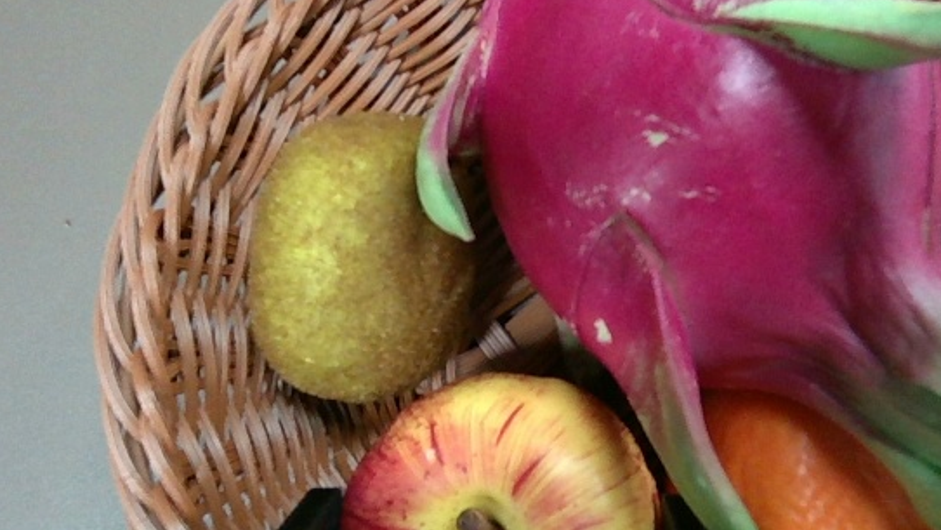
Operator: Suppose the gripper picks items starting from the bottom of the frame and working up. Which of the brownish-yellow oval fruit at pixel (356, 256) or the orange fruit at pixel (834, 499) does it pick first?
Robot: the orange fruit
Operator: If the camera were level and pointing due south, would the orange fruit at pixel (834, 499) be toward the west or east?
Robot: west
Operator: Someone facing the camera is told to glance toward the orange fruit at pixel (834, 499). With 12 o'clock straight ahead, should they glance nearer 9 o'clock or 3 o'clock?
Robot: 9 o'clock
